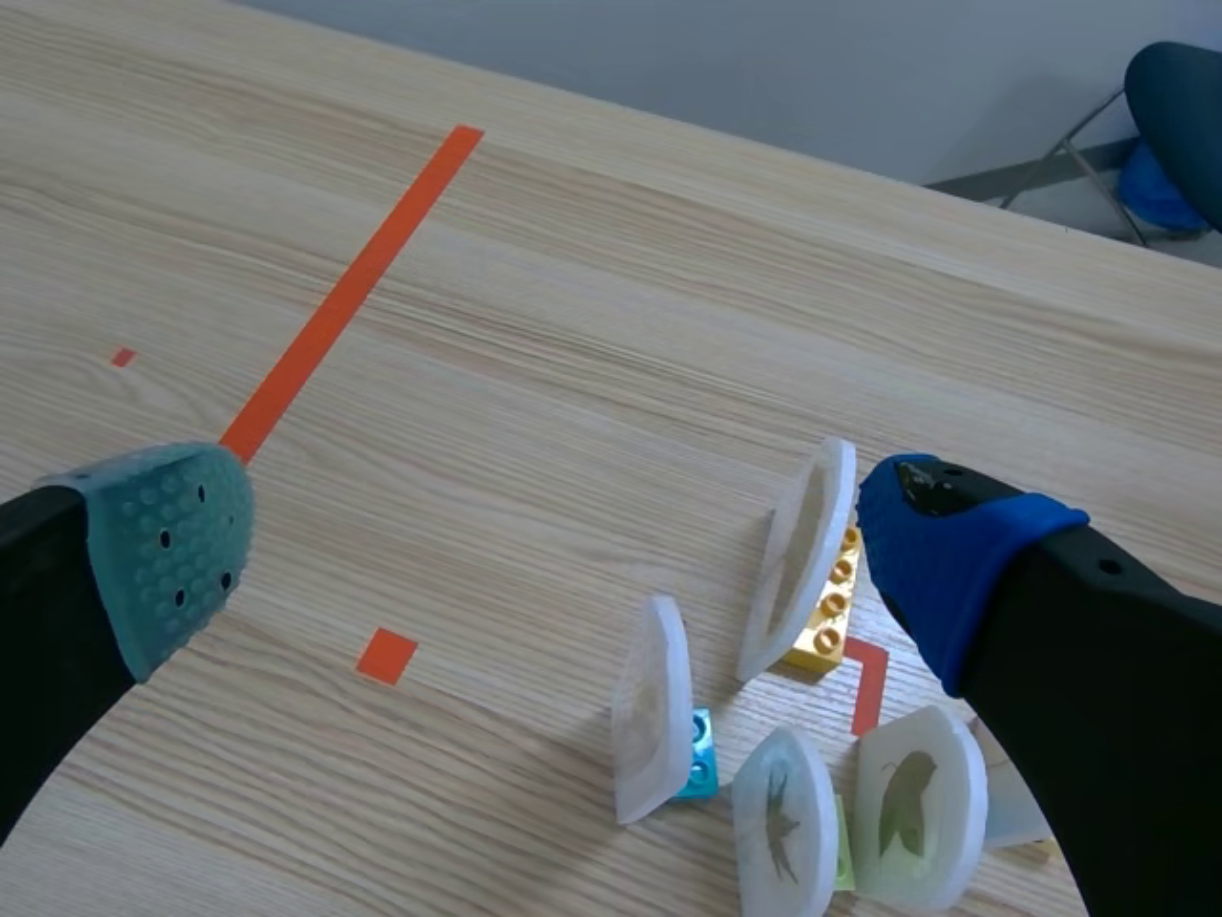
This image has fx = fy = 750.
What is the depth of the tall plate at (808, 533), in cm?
29.8
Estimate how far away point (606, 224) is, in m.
0.46
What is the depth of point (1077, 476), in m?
0.39
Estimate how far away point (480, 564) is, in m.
0.34
